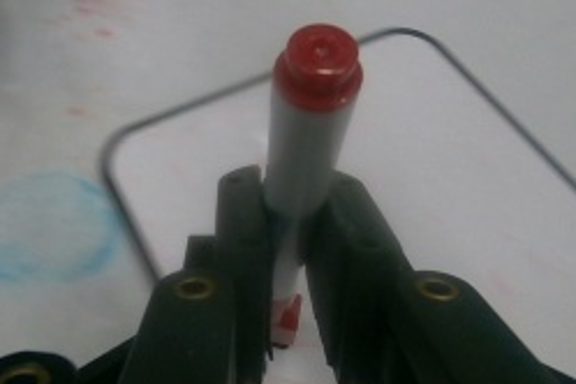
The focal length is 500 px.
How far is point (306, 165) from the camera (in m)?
0.081
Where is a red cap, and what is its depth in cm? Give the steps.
Position in the image: (318, 75)
Edge pixels: (306, 109), (334, 26)
Apparent size = √((334 - 306)² + (109 - 26)²) = 88 px
Real size ≈ 1.2 cm
Distance from the camera = focal length × real size / apparent size = 500 × 1.2 / 88 = 6.8 cm
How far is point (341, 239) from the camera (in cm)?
8.1
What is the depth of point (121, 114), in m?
0.204
